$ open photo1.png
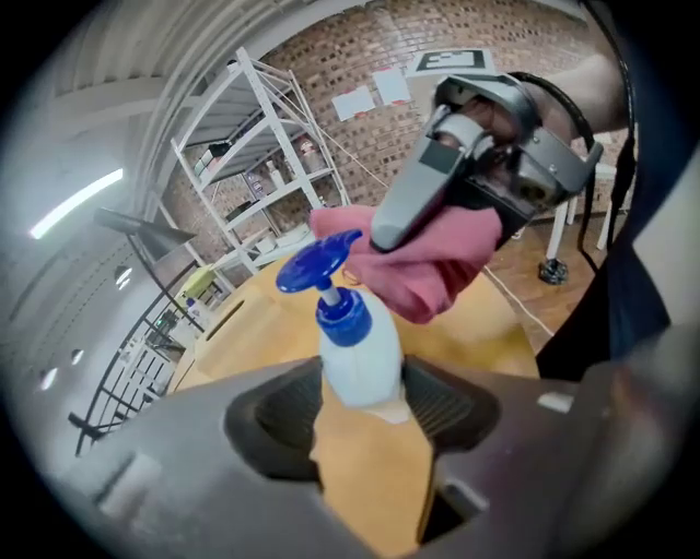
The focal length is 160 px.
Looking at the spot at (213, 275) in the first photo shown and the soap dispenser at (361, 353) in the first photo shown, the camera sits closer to the soap dispenser at (361, 353) in the first photo shown.
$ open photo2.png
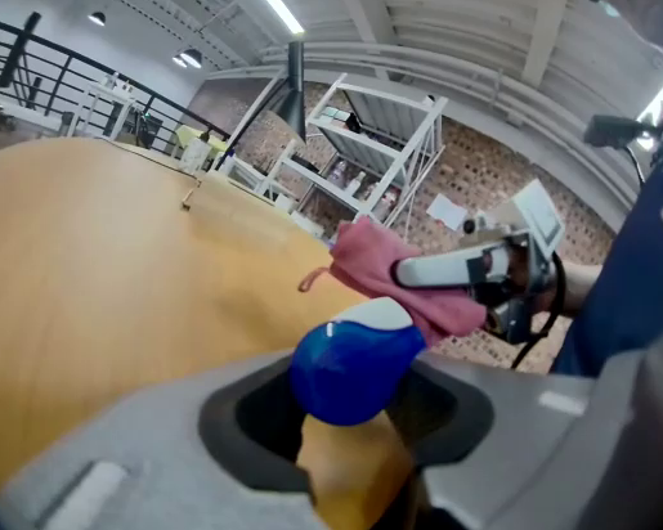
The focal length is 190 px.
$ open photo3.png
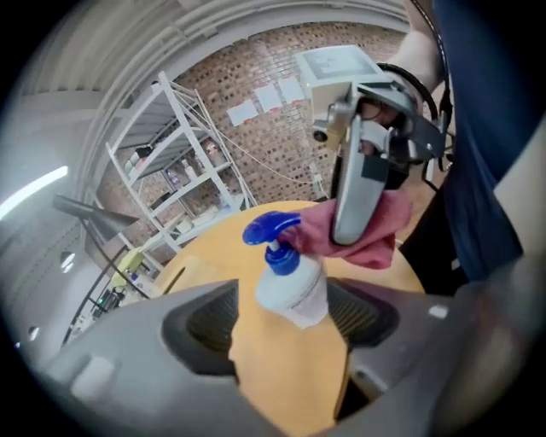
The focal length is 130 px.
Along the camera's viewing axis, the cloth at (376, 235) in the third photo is 10.2 cm out.
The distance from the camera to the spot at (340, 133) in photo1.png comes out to 105.4 cm.
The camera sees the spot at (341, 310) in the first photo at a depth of 8.4 cm.
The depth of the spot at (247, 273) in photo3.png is 31.6 cm.
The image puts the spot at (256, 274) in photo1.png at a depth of 70.0 cm.
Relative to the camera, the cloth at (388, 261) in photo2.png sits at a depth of 15.4 cm.
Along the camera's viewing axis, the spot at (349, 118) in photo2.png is 125.0 cm out.
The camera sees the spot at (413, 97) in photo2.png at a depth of 150.6 cm.
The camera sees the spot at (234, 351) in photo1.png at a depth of 28.3 cm.
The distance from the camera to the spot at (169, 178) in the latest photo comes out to 134.6 cm.
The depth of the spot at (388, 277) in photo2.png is 15.0 cm.
